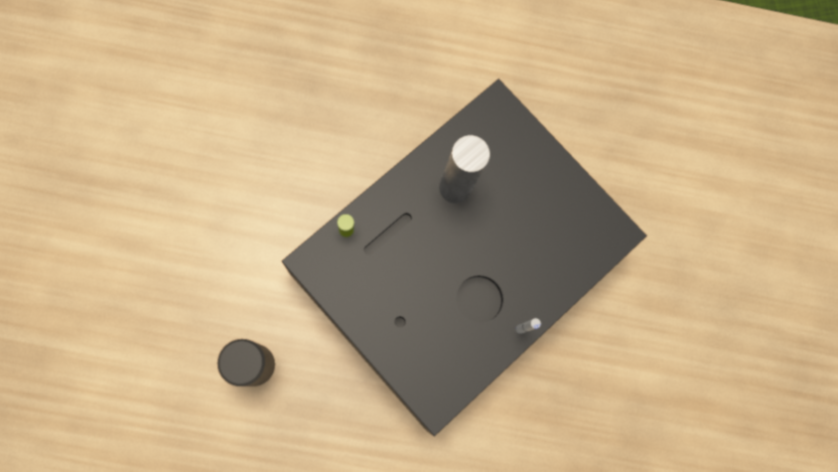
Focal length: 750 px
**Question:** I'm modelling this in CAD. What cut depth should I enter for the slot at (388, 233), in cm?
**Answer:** 0.5

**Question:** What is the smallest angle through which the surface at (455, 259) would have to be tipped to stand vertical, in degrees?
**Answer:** 90

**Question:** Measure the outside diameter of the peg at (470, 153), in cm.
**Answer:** 1.6

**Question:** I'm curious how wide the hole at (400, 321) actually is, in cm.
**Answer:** 0.5

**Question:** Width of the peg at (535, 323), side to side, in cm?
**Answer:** 0.4

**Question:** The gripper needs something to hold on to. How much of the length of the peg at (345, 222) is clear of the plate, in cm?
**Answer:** 1.7

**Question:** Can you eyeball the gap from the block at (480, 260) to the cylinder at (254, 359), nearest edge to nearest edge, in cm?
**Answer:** 3.3

